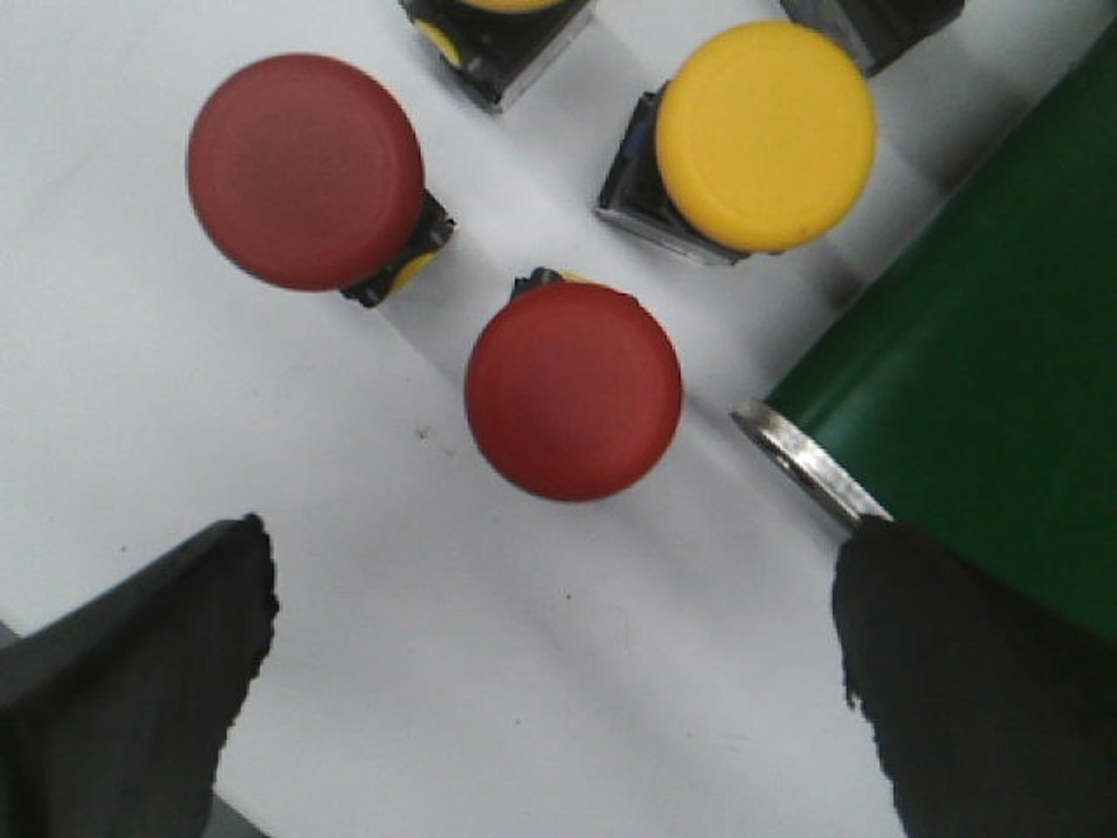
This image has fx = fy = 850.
**will need to grip the red button seen at <304, 161>, how wide is it
(in m)**
0.04

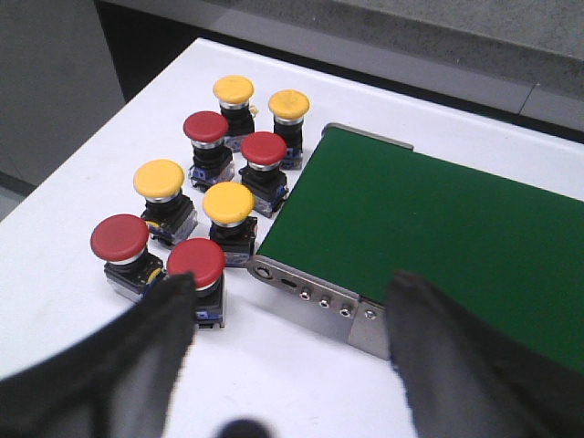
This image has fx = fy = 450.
**will need to grip the yellow button seen at <228, 203>, how wide is it
(in m)**
0.04

